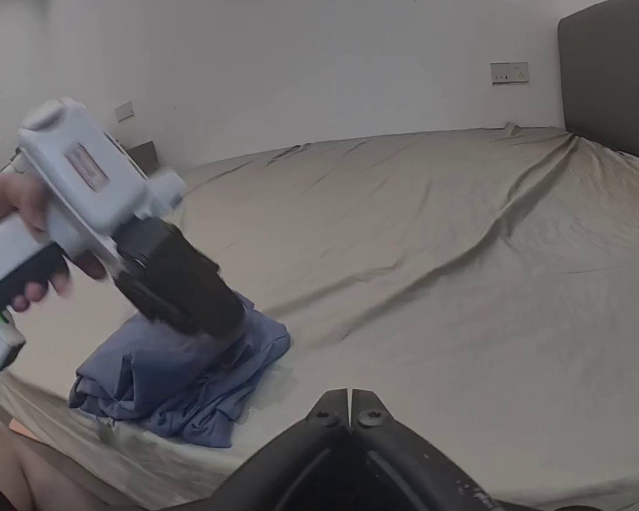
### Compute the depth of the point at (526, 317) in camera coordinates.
30.6 cm

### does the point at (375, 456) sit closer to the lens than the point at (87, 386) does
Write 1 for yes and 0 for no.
1

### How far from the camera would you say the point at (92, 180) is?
20.9 cm

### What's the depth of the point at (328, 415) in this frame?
8.8 cm

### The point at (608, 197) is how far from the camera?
49.0 cm

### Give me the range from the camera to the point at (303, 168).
114.7 cm

